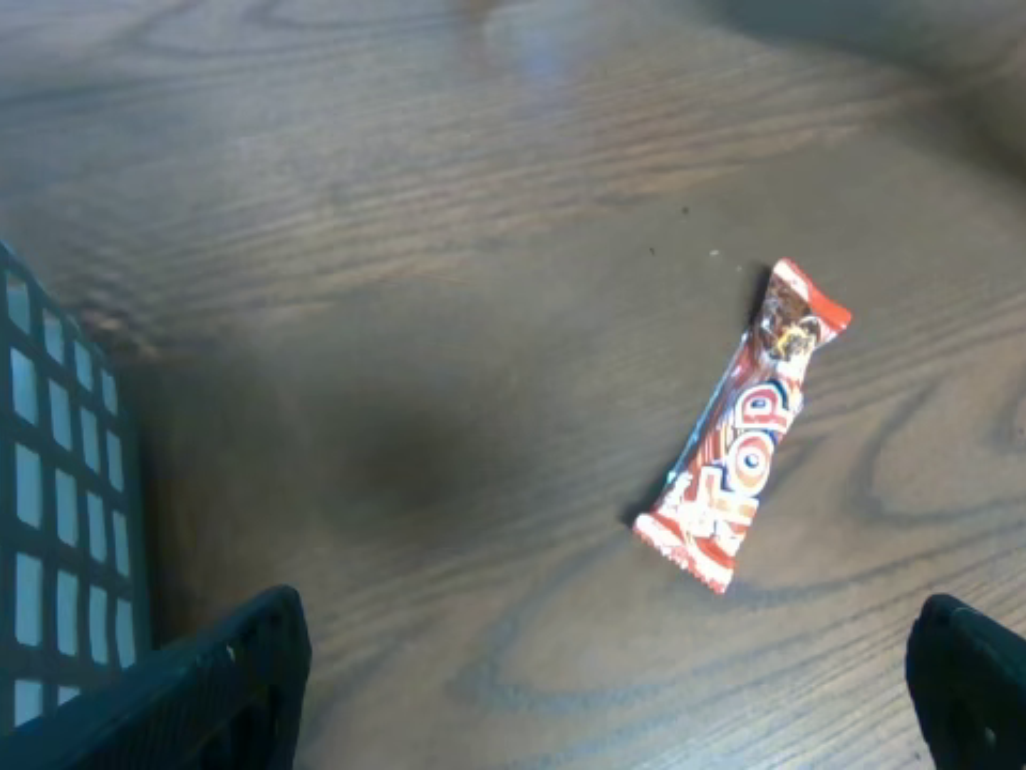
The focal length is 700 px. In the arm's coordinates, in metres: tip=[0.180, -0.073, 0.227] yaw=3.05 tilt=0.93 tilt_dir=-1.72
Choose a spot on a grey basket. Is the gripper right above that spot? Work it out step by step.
Grey basket: pixel (35, 557)
Going straight down, the gripper lands at: (563, 704)
Gap right in the picture ≈ -0.164 m
Gap up in the picture ≈ 0.033 m
Picture right, in the arm's axes = (cos(yaw), sin(yaw)) = (cos(3.05), sin(3.05)) = (-0.996, 0.091)
Picture up, in the arm's axes = (-sin(yaw), cos(yaw)) = (-0.091, -0.996)
Move = gap right * picture right + gap up * picture up = -0.164 * (-0.996, 0.091) + 0.033 * (-0.091, -0.996) = (0.160, -0.048) m
Target = tip + move = (0.180, -0.073) + (0.160, -0.048) = (0.340, -0.121) m
Distance to move = sqrt(0.160^2 + (-0.048)^2) = 0.167 m
Lined up (within 0.02 m)? 0.167 >= 0.02, so no
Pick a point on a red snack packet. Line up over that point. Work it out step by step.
Red snack packet: pixel (695, 522)
Going straight down, the gripper lands at: (563, 704)
Gap right in the picture ≈ 0.061 m
Gap up in the picture ≈ 0.082 m
Picture right, in the arm's axes = (cos(yaw), sin(yaw)) = (cos(3.05), sin(3.05)) = (-0.996, 0.091)
Picture up, in the arm's axes = (-sin(yaw), cos(yaw)) = (-0.091, -0.996)
Move = gap right * picture right + gap up * picture up = 0.061 * (-0.996, 0.091) + 0.082 * (-0.091, -0.996) = (-0.068, -0.076) m
Target = tip + move = (0.180, -0.073) + (-0.068, -0.076) = (0.112, -0.149) m
Distance to move = sqrt((-0.068)^2 + (-0.076)^2) = 0.102 m
Already lined up (within 0.02 m)? 0.102 >= 0.02, so no
